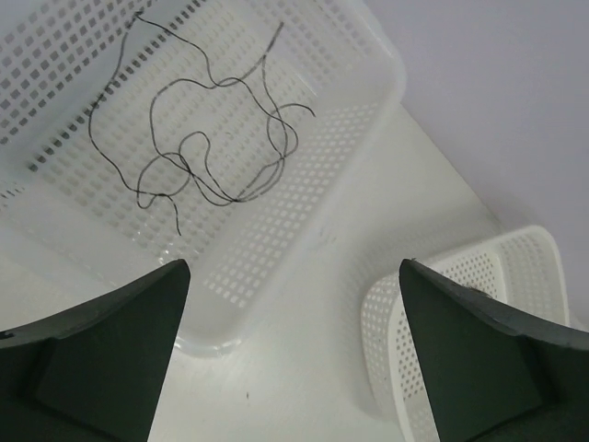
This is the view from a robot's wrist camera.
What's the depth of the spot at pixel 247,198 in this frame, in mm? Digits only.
396

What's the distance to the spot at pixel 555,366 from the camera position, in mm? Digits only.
59

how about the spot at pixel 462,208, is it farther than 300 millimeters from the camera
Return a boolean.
True

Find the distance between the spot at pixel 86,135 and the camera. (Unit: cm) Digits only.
33.0

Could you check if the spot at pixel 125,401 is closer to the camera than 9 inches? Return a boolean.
True

